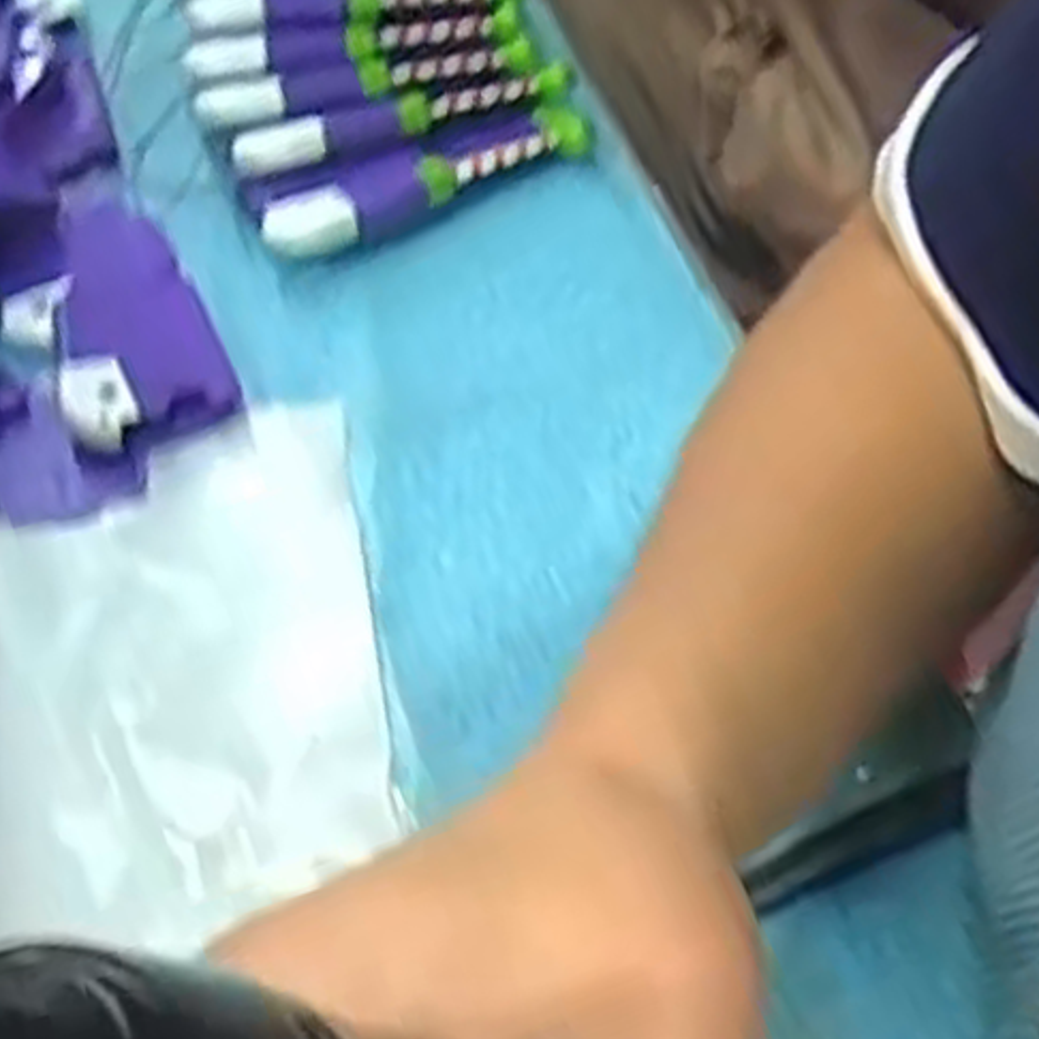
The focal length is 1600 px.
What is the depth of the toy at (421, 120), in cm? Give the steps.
Opposite edges: (229, 162), (569, 83)
Physical size ≈ 11.7 cm
Size in the image = √((569 - 229)² + (162 - 83)²) = 349 px
Distance from the camera = focal length · physical size / size in the image = 1600 · 11.7 / 349 = 53.6 cm
